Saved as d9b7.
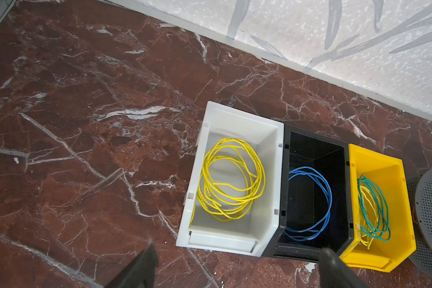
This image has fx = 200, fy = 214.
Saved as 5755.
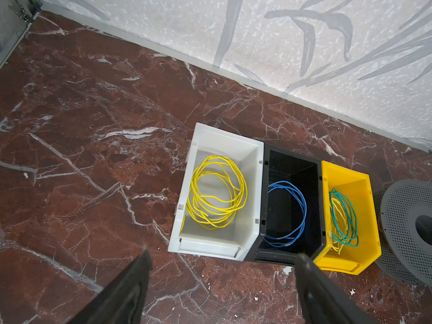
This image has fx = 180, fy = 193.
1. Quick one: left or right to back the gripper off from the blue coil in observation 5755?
left
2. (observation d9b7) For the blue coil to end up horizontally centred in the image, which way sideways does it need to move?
left
